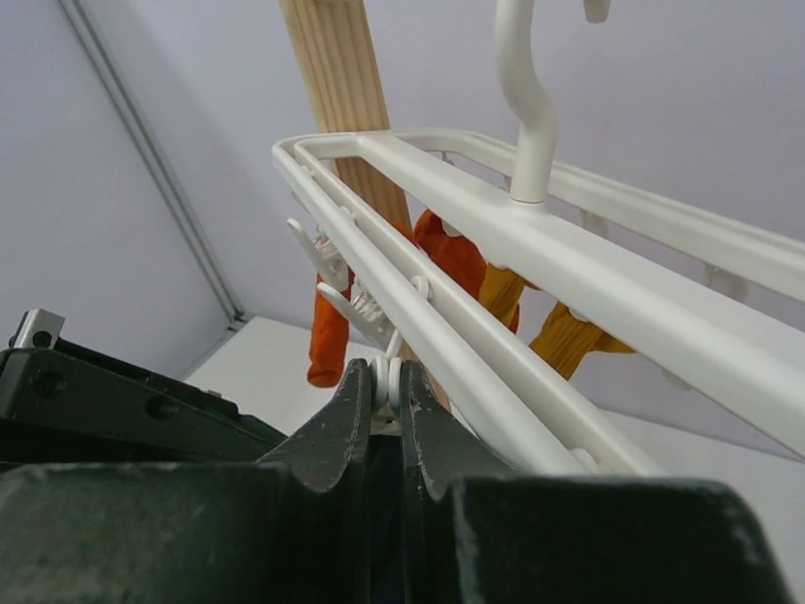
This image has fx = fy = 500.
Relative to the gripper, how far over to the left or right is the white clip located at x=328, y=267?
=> left 2.9 cm
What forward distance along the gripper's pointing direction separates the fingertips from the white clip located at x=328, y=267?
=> approx. 7.4 cm
